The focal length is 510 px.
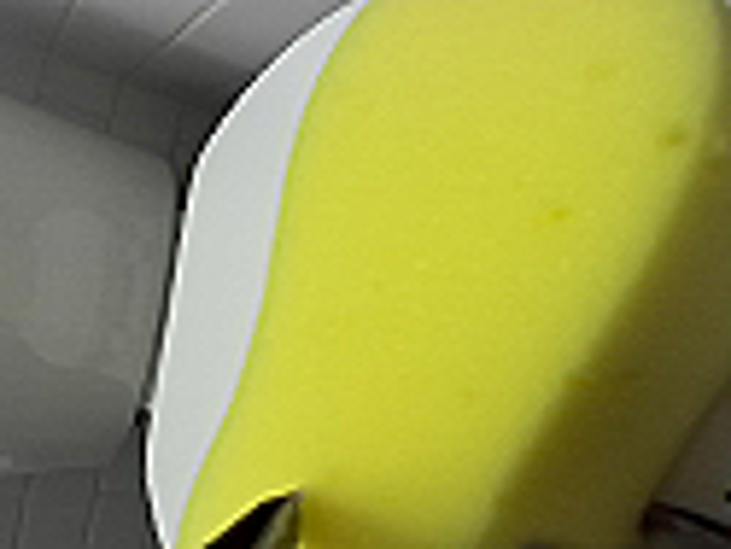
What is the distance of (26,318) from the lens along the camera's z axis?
0.40 meters

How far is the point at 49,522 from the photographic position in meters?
0.65

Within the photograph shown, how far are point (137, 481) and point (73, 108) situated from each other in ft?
1.63

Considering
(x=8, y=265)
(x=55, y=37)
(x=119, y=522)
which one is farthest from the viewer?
(x=119, y=522)

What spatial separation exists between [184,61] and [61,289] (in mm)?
275

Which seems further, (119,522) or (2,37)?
(119,522)

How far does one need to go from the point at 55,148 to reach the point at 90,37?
7.24 inches

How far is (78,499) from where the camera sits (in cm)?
66.7

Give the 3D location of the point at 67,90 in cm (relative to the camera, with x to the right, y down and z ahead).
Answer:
(-35.5, -22.0, 61.6)

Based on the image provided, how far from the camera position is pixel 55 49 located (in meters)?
0.60

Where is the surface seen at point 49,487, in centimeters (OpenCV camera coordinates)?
(-39.6, 26.8, 64.5)

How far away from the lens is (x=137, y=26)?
49.1 centimetres

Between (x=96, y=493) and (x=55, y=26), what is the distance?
569 millimetres

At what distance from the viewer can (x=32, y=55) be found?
0.59m

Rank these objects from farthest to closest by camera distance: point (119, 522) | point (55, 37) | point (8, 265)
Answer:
point (119, 522) → point (55, 37) → point (8, 265)

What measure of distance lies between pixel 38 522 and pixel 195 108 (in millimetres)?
569

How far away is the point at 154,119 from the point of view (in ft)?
2.21

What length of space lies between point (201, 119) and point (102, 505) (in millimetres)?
538

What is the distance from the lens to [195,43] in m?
0.49

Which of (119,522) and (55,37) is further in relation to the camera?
(119,522)

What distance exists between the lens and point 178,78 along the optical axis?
1.958 ft

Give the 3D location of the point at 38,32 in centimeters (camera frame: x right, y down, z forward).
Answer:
(-35.5, -26.3, 56.1)
